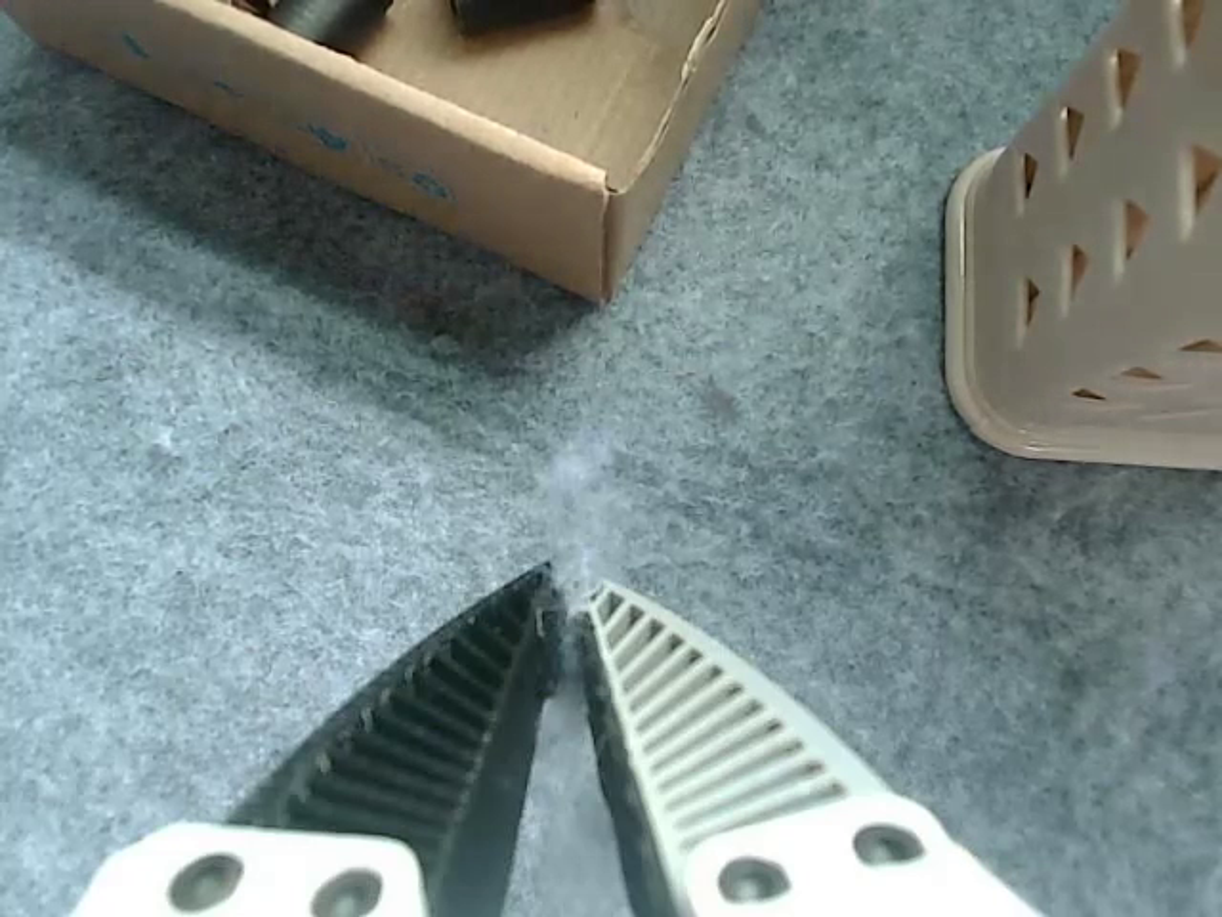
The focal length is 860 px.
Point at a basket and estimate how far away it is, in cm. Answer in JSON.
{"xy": [1108, 289], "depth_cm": 13.9}
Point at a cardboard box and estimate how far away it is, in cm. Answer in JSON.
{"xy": [382, 134], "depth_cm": 16.0}
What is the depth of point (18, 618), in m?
0.178
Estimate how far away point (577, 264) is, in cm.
17.6
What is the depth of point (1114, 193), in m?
0.138
